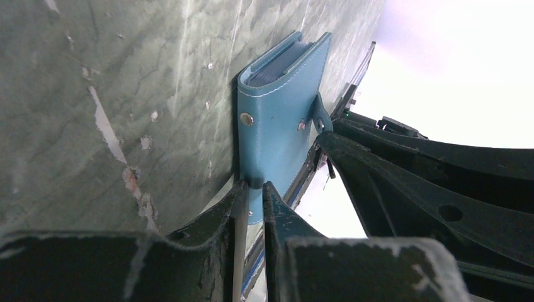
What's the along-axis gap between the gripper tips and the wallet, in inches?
0.9 in
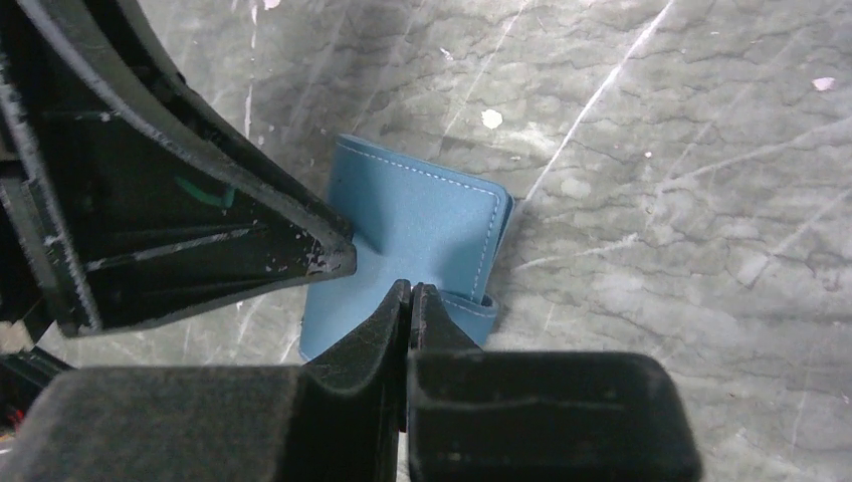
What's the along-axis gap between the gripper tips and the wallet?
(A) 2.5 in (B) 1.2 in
B
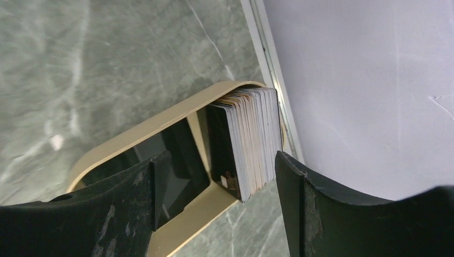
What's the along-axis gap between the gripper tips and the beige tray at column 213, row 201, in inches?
0.3 in
